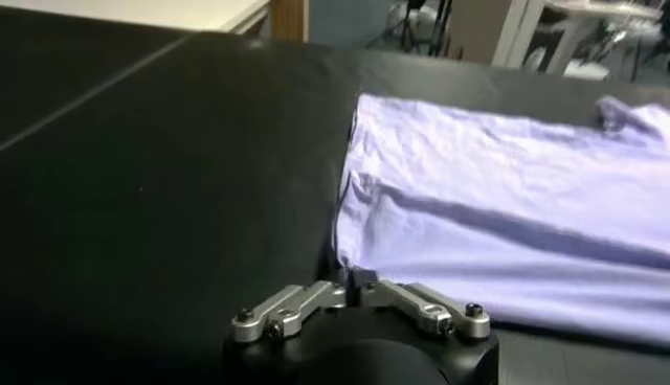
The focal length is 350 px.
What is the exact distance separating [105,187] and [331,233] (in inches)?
7.94

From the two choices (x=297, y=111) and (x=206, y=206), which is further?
(x=297, y=111)

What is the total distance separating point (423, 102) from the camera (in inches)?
18.77

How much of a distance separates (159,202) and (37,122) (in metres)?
0.20

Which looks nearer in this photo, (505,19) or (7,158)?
(7,158)

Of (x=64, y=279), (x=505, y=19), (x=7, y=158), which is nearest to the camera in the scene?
(x=64, y=279)

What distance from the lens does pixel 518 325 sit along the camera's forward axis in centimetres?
25.9

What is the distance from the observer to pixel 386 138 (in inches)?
15.22

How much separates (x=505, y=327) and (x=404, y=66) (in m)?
0.45

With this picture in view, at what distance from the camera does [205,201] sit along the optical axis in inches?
11.58

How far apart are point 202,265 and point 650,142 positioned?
54.5 cm

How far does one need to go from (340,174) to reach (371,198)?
0.155ft

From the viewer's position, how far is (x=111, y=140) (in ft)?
1.15

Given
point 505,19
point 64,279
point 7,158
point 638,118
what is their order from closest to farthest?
point 64,279 → point 7,158 → point 638,118 → point 505,19

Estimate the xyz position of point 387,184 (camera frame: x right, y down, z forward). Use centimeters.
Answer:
(4.8, -0.9, 32.1)

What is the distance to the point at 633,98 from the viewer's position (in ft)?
1.88

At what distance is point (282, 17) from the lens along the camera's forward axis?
1.11 metres

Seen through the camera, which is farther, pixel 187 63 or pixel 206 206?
pixel 187 63

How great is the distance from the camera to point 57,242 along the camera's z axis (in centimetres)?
25.0

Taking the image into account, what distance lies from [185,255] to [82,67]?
0.40 metres

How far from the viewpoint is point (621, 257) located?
0.945 feet

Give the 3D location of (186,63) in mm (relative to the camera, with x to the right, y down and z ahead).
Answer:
(-224, -195, 512)

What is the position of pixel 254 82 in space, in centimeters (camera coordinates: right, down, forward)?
(-11.5, -15.7, 48.3)
